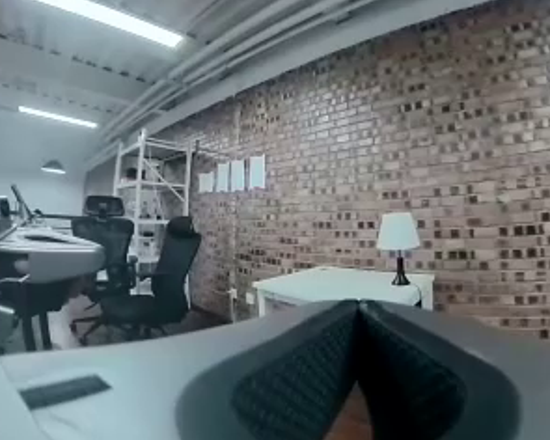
<question>Which lies at the greater depth: the spot at (457, 198) or the spot at (355, 68)?
(a) the spot at (457, 198)
(b) the spot at (355, 68)</question>
<answer>b</answer>
<question>Estimate the true distance between the spot at (457, 198) and the spot at (275, 105).
(a) 10.8 ft
(b) 5.5 ft</question>
<answer>b</answer>
<question>Straight-line distance, the spot at (394, 138) to the spot at (282, 168)?
(a) 1.4 ft
(b) 3.2 ft
(c) 0.7 ft
(d) 0.3 ft</question>
<answer>b</answer>
